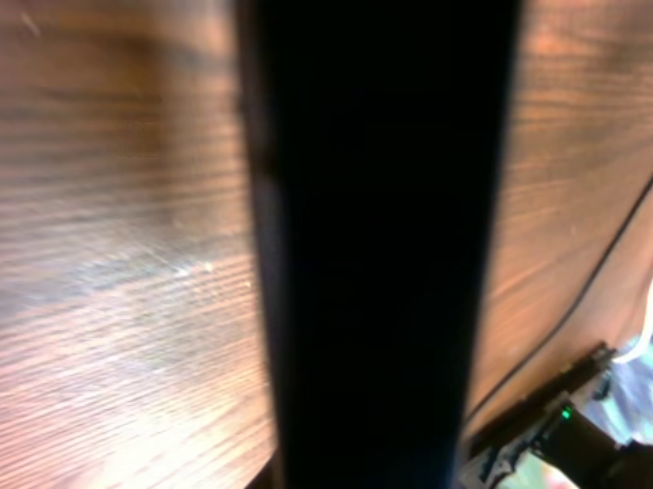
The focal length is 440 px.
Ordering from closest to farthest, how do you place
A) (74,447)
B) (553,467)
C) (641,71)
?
(74,447)
(641,71)
(553,467)

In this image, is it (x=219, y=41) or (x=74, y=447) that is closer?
(x=219, y=41)

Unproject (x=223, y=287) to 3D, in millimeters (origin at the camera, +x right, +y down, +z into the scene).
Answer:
(-39, 16, 173)

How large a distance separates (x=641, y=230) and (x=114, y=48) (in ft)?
1.531

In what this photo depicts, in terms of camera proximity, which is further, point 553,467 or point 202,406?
point 553,467

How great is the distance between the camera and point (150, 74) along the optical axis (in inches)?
4.91

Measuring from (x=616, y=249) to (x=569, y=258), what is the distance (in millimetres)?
93

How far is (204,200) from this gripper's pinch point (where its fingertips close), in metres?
0.088

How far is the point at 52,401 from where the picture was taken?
15.9 cm

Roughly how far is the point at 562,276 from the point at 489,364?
96mm

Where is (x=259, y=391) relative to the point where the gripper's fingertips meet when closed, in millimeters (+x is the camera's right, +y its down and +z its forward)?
(-39, 37, 120)

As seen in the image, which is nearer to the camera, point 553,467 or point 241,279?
point 241,279

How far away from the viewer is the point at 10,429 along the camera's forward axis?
6.13 inches

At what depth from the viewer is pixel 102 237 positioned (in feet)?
0.459

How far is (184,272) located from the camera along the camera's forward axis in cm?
16.1

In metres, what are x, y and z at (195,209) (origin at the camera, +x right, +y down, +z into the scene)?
(-0.043, -0.011, 0.151)

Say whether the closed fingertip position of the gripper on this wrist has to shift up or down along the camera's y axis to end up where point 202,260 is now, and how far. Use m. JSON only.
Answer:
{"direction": "up", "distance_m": 0.028}

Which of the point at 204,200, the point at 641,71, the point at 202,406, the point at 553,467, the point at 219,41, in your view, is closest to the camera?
the point at 219,41

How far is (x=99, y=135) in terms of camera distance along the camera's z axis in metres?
0.126

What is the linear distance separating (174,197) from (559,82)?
0.201 m

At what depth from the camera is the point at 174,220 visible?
0.490ft

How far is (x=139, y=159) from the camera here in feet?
0.441

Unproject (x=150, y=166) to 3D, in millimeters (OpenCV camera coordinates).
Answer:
(-52, -23, 137)

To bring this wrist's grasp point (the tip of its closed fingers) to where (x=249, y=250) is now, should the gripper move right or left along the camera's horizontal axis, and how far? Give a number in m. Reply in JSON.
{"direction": "left", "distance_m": 0.036}

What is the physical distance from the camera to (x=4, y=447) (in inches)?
6.21

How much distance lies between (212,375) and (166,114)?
0.112 m

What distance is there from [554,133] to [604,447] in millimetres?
353
